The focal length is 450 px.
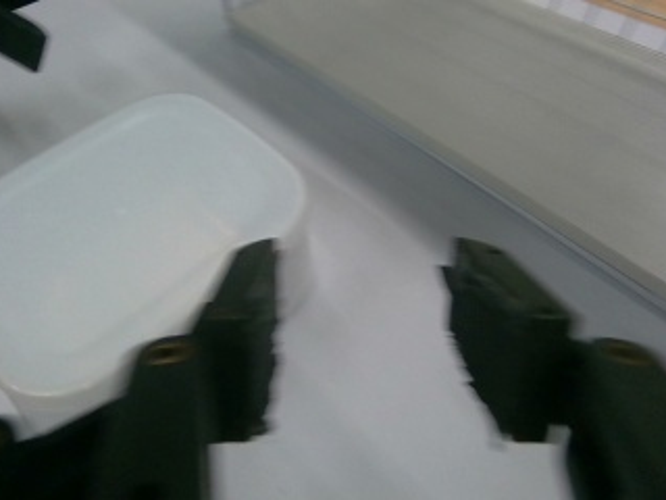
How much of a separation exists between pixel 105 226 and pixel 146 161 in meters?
0.03

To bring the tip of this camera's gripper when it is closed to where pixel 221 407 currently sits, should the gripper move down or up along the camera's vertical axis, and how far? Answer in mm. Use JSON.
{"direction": "down", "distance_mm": 20}

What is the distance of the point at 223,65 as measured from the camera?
1.073 feet

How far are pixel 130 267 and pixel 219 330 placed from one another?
0.10 meters

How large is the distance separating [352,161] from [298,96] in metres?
0.07

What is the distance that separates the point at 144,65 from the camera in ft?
1.09

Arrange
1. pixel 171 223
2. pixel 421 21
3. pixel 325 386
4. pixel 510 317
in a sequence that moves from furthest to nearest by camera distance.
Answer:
pixel 421 21
pixel 325 386
pixel 171 223
pixel 510 317

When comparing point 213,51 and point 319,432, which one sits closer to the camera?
point 319,432

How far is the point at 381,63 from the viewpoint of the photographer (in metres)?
0.29

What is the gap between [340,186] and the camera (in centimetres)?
25.7

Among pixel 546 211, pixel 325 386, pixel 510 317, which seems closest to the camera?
pixel 510 317

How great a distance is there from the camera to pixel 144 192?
176mm

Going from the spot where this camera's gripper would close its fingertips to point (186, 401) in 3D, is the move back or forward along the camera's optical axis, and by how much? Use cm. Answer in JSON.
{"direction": "back", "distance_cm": 5.3}

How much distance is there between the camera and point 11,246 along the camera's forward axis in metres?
0.17

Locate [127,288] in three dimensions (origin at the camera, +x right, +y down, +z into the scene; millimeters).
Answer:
(-69, 13, 152)

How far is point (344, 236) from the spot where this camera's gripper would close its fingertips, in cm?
12.5

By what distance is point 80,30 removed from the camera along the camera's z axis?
1.190ft

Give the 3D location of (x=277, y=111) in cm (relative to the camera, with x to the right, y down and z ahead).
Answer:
(-3.6, -9.1, 29.6)

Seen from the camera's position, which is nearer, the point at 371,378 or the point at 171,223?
the point at 171,223

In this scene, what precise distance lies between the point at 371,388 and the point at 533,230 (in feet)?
0.38

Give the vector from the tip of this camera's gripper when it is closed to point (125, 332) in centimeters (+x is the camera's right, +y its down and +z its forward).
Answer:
(-7.2, 2.0, 2.9)

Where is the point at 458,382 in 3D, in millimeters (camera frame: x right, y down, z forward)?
(53, 56, 191)

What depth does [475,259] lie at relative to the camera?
0.09 m

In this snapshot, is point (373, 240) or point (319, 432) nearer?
point (319, 432)

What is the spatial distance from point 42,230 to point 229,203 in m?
0.07

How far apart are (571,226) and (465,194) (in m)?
0.06

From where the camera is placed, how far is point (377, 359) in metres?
0.20
